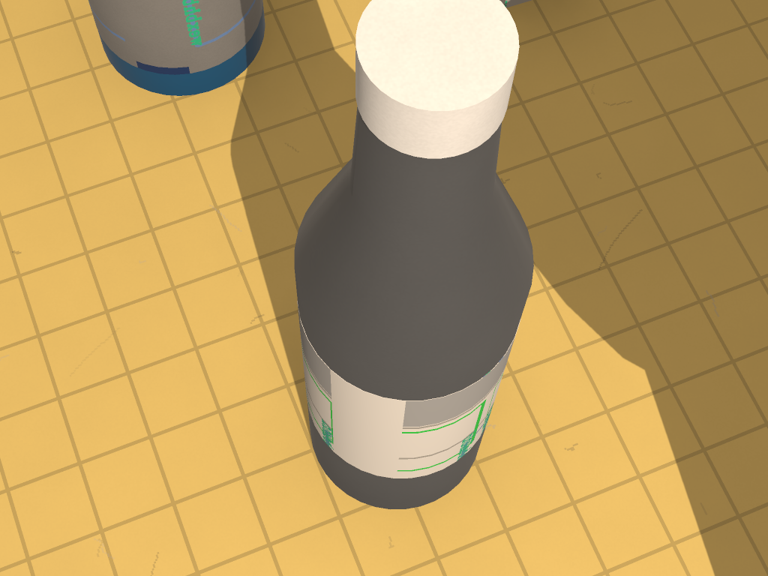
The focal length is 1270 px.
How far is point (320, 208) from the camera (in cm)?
30.2
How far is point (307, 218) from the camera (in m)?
0.314
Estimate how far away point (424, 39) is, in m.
0.232
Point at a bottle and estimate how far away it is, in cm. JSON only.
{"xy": [414, 256], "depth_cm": 27.7}
